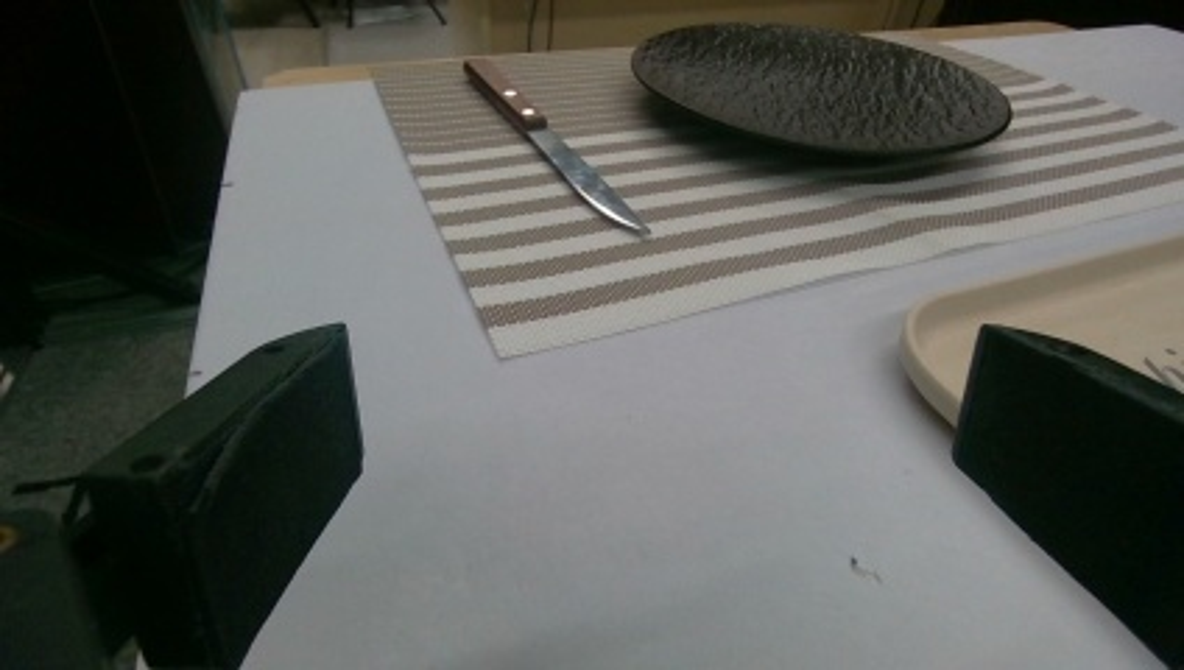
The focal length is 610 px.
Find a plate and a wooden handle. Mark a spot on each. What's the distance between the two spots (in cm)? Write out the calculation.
Plate: pixel (833, 90), depth: about 36.9 cm
Wooden handle: pixel (487, 76), depth: about 35.4 cm
Gap across the image: about 20.9 cm
Depth gap = 36.9 - 35.4 = 1.5 cm
Total distance = sqrt(gap across the image^2 + depth gap^2) = sqrt(20.9^2 + 1.5^2) = 21.0 cm
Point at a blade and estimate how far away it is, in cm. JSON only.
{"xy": [582, 174], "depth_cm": 27.9}
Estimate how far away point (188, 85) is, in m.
1.151
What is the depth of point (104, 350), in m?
1.118
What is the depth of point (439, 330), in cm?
20.0
